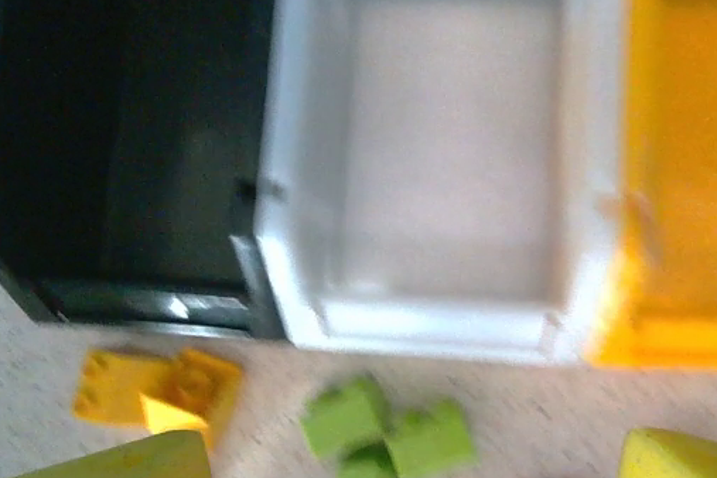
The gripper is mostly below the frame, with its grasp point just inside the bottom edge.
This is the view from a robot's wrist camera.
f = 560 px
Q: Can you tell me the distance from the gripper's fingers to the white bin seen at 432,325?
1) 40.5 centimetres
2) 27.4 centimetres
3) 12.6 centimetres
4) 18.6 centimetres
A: 3
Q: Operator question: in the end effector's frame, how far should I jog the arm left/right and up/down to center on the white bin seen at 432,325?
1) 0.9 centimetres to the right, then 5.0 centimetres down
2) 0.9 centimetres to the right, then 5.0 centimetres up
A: 1
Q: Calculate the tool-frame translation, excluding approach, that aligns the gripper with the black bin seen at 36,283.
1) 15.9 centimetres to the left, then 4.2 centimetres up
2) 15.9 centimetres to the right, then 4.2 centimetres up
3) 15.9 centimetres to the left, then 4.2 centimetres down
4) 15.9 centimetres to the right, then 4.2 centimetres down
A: 3
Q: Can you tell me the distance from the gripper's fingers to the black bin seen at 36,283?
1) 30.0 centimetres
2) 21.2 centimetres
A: 2
